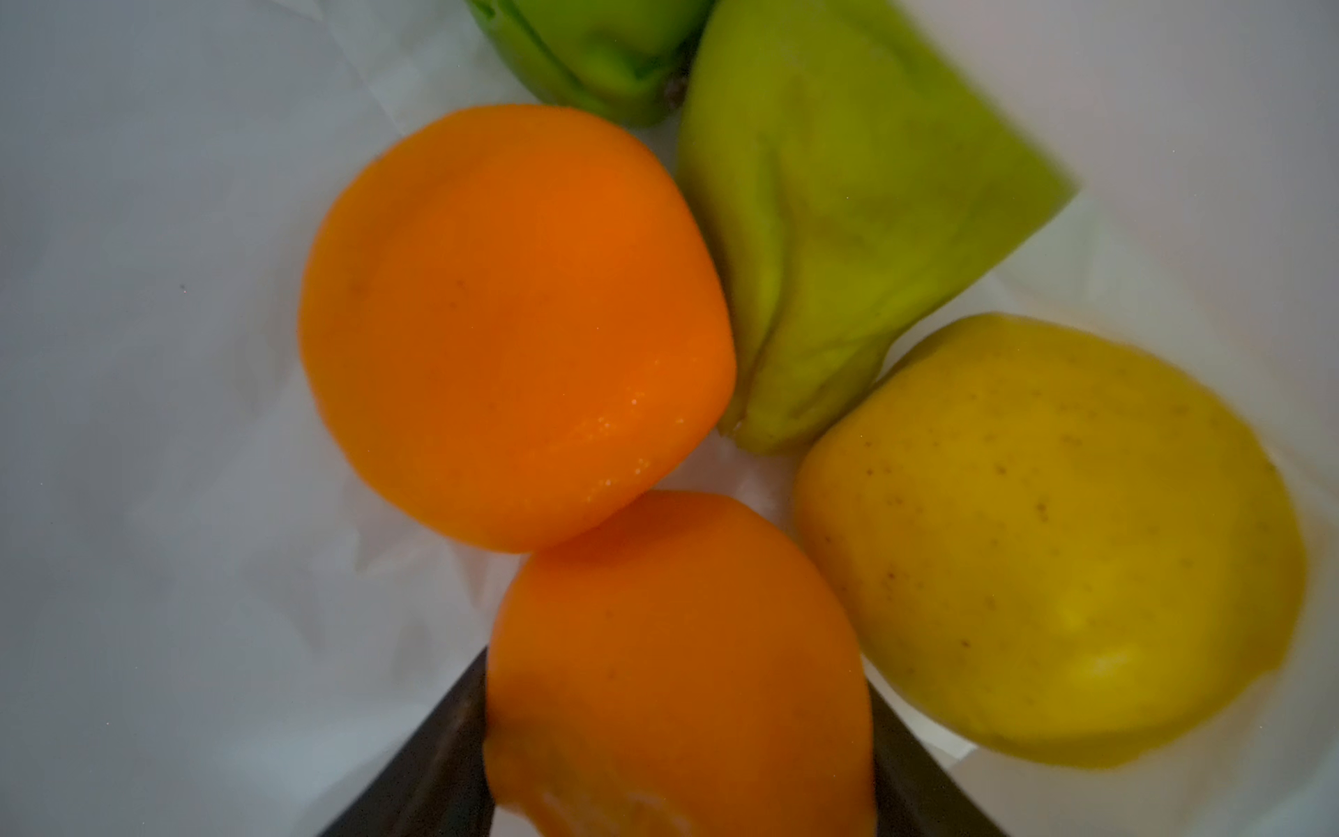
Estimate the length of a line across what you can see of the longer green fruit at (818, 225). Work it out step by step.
Physical size: about 5.4 cm
Edges: (689, 90), (911, 323)
Size in the image = sqrt((911 - 689)^2 + (323 - 90)^2) = 322 px
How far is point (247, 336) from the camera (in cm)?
10.9
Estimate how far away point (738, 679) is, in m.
0.066
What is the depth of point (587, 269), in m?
0.070
